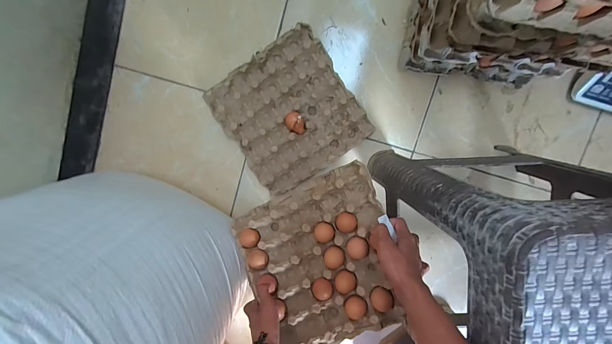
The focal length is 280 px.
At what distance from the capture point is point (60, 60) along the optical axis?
582mm

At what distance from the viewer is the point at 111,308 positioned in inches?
13.37

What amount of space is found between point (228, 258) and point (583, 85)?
885mm

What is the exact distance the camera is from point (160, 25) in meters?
0.692

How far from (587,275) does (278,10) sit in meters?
0.738

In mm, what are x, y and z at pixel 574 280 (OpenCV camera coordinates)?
(247, 99, 261)

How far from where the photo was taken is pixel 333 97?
2.260 ft

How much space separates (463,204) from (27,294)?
0.503 metres

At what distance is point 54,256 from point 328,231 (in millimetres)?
403

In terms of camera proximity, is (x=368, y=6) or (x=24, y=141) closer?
(x=24, y=141)

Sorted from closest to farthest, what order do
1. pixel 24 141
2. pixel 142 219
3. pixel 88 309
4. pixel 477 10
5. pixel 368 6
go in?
pixel 88 309 → pixel 477 10 → pixel 142 219 → pixel 24 141 → pixel 368 6

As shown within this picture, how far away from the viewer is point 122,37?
700mm

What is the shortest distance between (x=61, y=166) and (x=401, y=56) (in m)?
0.830

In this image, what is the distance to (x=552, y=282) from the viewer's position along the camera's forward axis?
0.261 m

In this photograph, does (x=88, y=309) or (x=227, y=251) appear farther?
(x=227, y=251)

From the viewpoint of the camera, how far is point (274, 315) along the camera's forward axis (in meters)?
0.454

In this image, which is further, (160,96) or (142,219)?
(160,96)

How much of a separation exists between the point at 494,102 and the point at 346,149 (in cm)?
38.5

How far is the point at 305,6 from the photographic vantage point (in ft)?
2.238

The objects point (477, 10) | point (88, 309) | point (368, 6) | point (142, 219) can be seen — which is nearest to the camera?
point (88, 309)

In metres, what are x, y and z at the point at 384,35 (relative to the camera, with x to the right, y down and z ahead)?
(0.189, -0.331, 0.685)

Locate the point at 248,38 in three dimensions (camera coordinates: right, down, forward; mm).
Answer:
(-144, -334, 706)

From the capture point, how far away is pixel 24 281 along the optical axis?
30.8cm
